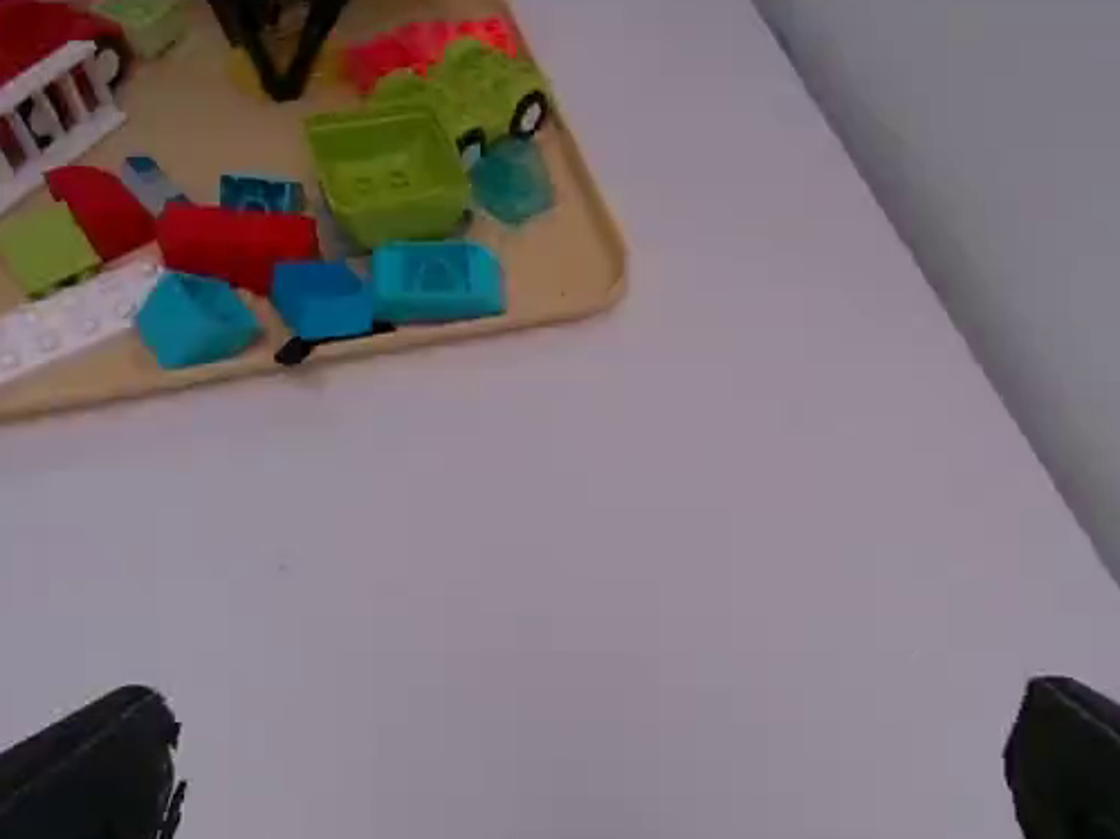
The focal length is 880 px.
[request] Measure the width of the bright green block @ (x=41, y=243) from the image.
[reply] About 1.3 inches, judging by the image.
